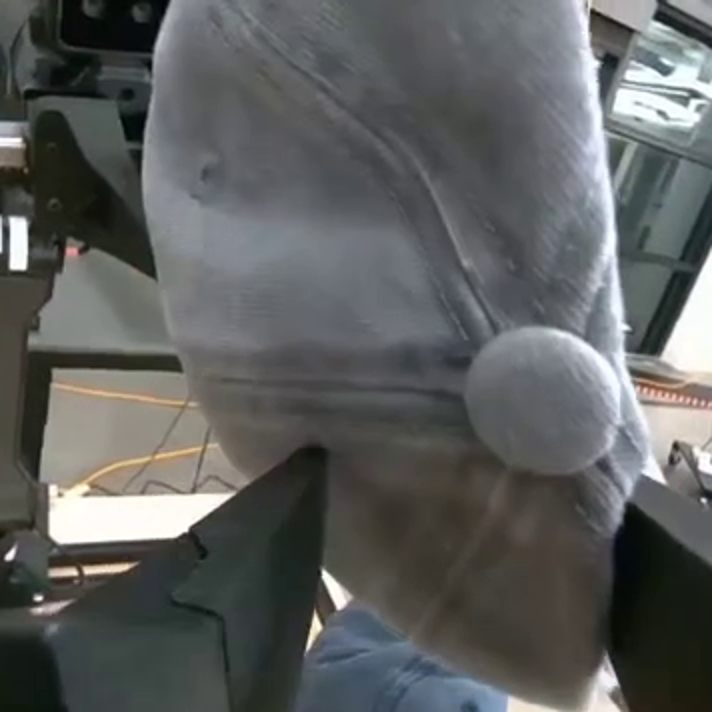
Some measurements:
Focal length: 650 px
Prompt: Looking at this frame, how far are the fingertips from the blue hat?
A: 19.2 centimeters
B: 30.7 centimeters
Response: B

